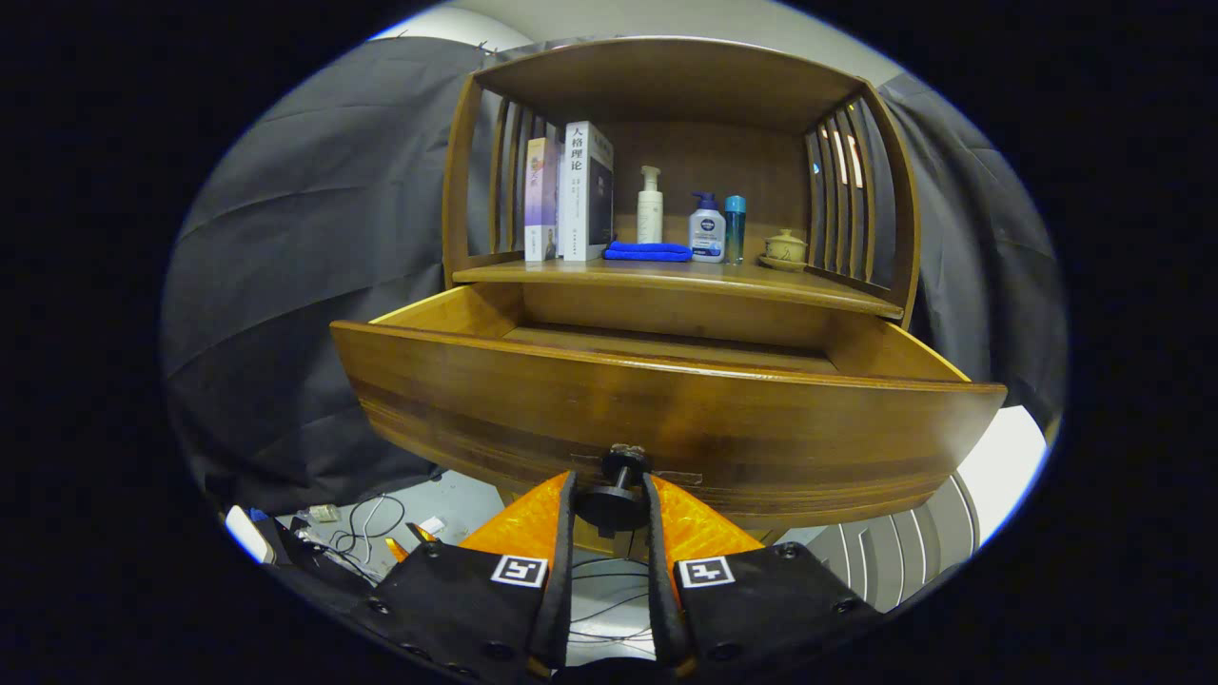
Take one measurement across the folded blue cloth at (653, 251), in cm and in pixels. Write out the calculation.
True size ≈ 13.6 cm
Endpoints: (604, 250), (692, 253)
Apparent size = √((692 - 604)² + (253 - 250)²) = 88 px
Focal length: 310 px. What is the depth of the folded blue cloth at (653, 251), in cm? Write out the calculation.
Depth = focal length · true size / apparent size = 310 · 13.6 / 88 = 47.9 cm
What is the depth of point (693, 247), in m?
0.48
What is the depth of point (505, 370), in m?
0.15
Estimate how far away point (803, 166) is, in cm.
45.8
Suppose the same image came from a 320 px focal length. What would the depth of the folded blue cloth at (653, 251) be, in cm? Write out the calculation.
Depth = focal length · true size / apparent size = 320 · 13.6 / 88 = 49.5 cm
